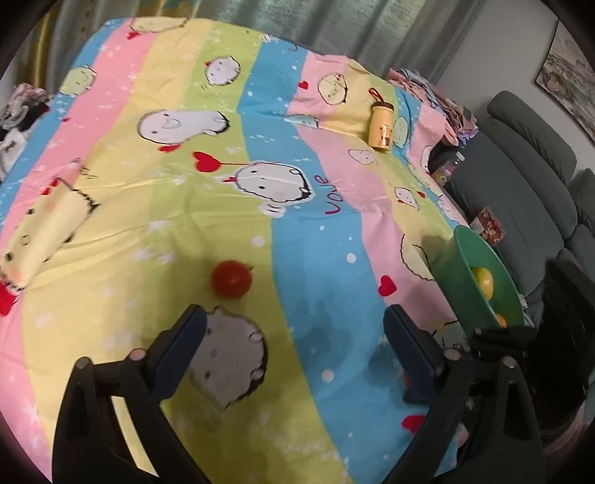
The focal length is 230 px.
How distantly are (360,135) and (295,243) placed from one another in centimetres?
50.9

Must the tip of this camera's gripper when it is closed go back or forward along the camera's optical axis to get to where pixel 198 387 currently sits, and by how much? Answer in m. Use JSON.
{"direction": "back", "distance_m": 0.022}

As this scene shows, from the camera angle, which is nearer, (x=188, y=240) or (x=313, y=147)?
(x=188, y=240)

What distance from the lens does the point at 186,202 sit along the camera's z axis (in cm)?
18.6

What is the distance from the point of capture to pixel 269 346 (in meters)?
0.168

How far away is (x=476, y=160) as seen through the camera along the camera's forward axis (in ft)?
2.172

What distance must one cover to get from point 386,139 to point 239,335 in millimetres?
587

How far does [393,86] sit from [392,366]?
0.785 metres

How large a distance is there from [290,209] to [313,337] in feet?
0.422

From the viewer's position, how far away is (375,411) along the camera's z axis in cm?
15.0

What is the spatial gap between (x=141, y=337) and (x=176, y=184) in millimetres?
148

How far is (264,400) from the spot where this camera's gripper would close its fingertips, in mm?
83

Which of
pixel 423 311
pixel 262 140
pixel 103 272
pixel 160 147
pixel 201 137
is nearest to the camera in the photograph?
pixel 103 272

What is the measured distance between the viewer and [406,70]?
0.640 metres

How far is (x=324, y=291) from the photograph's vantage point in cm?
22.0

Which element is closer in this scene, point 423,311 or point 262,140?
point 423,311

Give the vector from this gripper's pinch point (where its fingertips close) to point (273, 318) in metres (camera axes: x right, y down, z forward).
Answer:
(-0.021, 0.029, 0.055)

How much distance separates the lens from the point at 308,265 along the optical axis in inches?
8.99

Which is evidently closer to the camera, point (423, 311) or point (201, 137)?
point (423, 311)

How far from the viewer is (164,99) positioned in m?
0.335

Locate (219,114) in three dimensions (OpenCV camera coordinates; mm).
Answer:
(-150, -247, 366)

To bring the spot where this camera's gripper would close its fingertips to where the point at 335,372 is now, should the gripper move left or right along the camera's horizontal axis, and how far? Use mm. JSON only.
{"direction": "right", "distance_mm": 32}

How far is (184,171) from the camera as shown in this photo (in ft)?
0.737

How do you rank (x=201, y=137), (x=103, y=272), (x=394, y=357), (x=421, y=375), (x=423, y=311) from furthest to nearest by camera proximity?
(x=201, y=137)
(x=423, y=311)
(x=394, y=357)
(x=103, y=272)
(x=421, y=375)

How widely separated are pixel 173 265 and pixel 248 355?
88mm

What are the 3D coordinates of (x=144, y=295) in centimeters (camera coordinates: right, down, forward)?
(-10.7, 3.6, 12.9)

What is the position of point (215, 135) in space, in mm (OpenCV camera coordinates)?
(-129, -168, 309)
